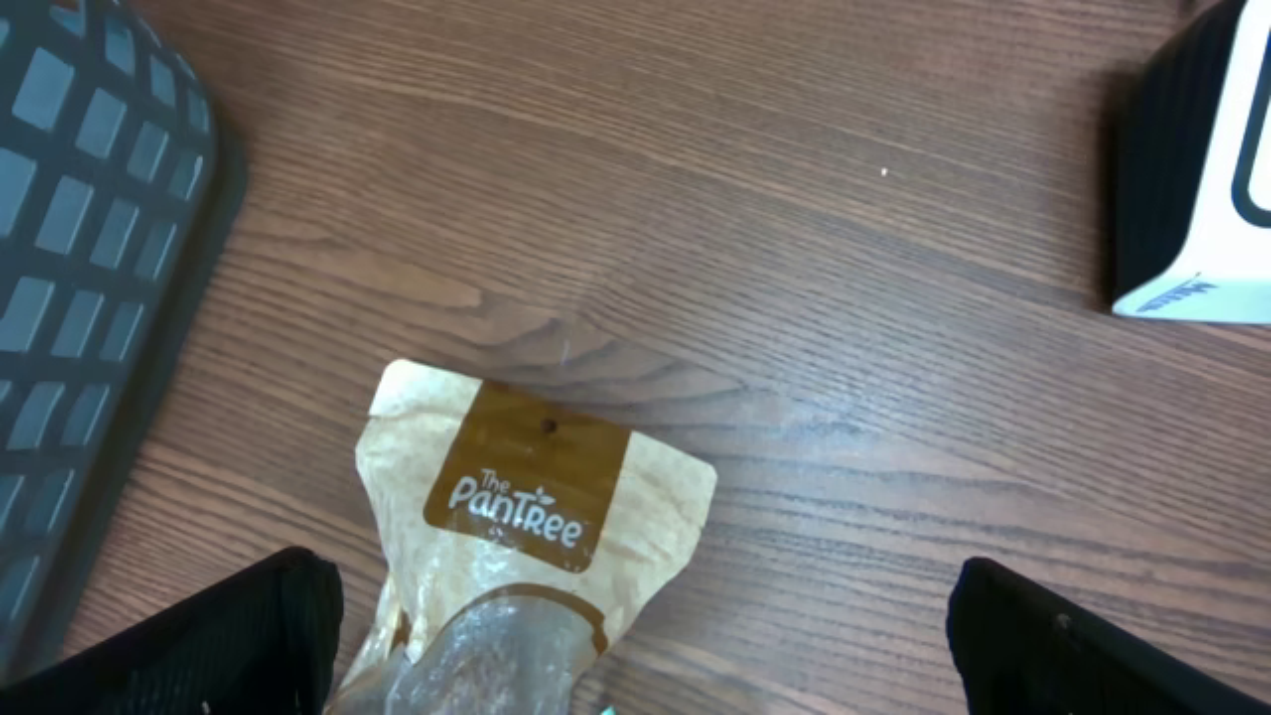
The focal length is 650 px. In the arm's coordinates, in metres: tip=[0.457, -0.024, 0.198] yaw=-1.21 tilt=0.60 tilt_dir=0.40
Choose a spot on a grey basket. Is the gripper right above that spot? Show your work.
Grey basket: pixel (116, 201)
Going straight down, the gripper lands at: (646, 501)
Error right in the image ≈ -0.197 m
Error up in the image ≈ 0.111 m
Image right, in the arm's axes = (cos(yaw), sin(yaw)) = (cos(-1.21), sin(-1.21)) = (0.353, -0.936)
Image up, in the arm's axes = (-sin(yaw), cos(yaw)) = (0.936, 0.353)
Move = error right × image right + error up × image up = -0.197 × (0.353, -0.936) + 0.111 × (0.936, 0.353) = (0.034, 0.224) m
Goal = tip + move = (0.457, -0.024) + (0.034, 0.224) = (0.491, 0.200) m
Length of the move = √(0.034² + 0.224²) = 0.227 m
Lined up (within 0.02 m)? 0.227 ≥ 0.02, so no
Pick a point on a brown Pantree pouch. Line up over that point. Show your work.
Brown Pantree pouch: pixel (541, 507)
Going straight down, the gripper lands at: (646, 501)
Error right in the image ≈ -0.041 m
Error up in the image ≈ -0.001 m
Image right, in the arm's axes = (cos(yaw), sin(yaw)) = (cos(-1.21), sin(-1.21)) = (0.353, -0.936)
Image up, in the arm's axes = (-sin(yaw), cos(yaw)) = (0.936, 0.353)
Move = error right × image right + error up × image up = -0.041 × (0.353, -0.936) + (-0.001) × (0.936, 0.353) = (-0.015, 0.038) m
Goal = tip + move = (0.457, -0.024) + (-0.015, 0.038) = (0.442, 0.014) m
Length of the move = √((-0.015)² + 0.038²) = 0.041 m
Lined up before moving (within 0.02 m)? 0.041 ≥ 0.02, so no
